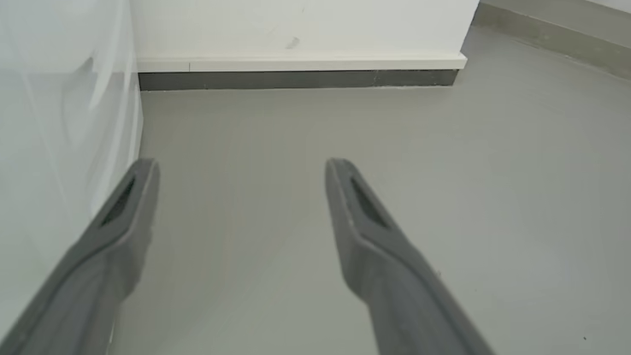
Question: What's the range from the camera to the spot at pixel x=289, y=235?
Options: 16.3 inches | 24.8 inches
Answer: 24.8 inches

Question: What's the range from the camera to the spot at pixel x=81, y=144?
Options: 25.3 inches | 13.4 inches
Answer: 13.4 inches

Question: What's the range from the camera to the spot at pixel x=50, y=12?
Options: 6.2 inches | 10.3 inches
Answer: 10.3 inches

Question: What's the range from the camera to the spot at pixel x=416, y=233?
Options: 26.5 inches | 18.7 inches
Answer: 26.5 inches

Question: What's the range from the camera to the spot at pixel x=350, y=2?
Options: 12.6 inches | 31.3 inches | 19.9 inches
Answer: 31.3 inches

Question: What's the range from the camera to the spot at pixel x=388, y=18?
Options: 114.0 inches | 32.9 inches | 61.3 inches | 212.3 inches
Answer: 32.9 inches

